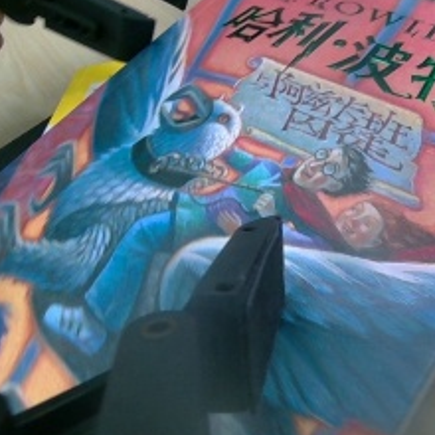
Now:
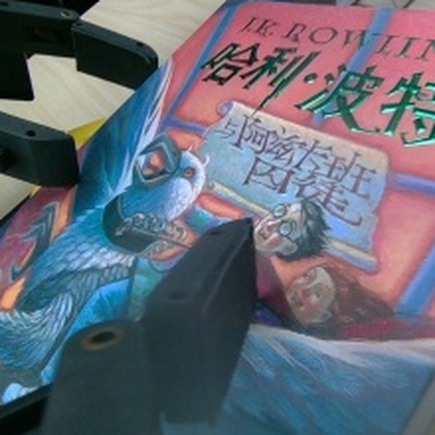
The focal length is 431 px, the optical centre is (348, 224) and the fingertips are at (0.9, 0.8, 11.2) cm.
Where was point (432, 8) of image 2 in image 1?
out of view
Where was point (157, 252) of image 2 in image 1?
[198, 187]
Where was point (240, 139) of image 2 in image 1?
[274, 91]
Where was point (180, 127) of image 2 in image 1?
[209, 78]
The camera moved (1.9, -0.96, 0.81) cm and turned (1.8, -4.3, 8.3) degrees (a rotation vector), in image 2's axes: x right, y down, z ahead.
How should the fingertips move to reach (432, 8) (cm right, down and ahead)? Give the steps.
Match in image 1: out of view, so can't triangulate
Depth by eye ≈ 25.8 cm
Right of the camera = (x − centre x) × depth ÷ focal length = (432 − 348) × 25.8 ÷ 431 = 5.0 cm
Down from the camera = (y − centre y) × depth ÷ focal length = (8 − 224) × 25.8 ÷ 431 = -12.9 cm
Offset = (right, down, depth) − fingertips = (5.0, -12.9, 25.8) − (0.9, 0.8, 11.2) = (4.1, -13.7, 14.6) cm
Between the fingers? no
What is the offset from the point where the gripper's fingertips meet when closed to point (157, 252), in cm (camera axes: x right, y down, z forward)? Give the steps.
Match in image 1: (198, 187)
Lens distortion: small
With the camera's turn undone = (198, 187) rotated by (-1.8, 4.3, -8.3) degrees = (231, 220)
Parallax in x = 231 − 157 = 74 px
Pixels from centre = 231 − 348 = -117 px
Depth = (focal length × move right − pixels from centre × move ahead) ÷ parallax = (431 × 1.9 − (-117) × 0.81) ÷ 74 = (818.9 − (-94.77)) ÷ 74 = 913.67 ÷ 74 = 12.3 cm
Right of the camera = (x − centre x) × depth ÷ focal length = (157 − 348) × 12.3 ÷ 431 = -5.5 cm
Down from the camera = (y − centre y) × depth ÷ focal length = (252 − 224) × 12.3 ÷ 431 = 0.8 cm
Offset = (right, down, depth) − fingertips = (-5.5, 0.8, 12.3) − (0.9, 0.8, 11.2) = (-6.4, 0.0, 1.1) cm
Between the fingers? no
